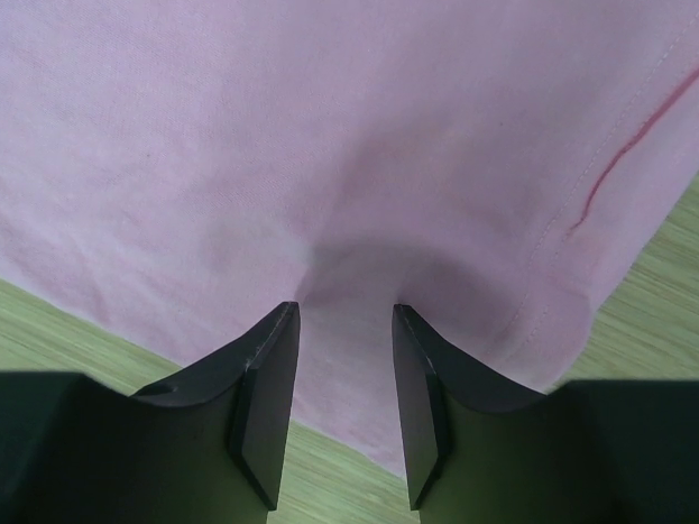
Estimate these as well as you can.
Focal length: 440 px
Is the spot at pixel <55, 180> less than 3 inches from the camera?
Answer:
no
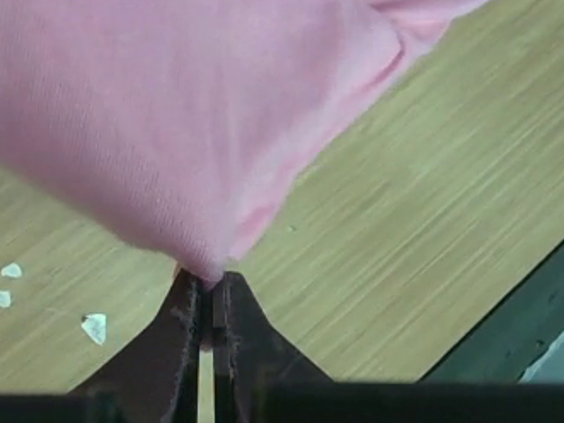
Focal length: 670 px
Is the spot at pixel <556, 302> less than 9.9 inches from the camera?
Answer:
no
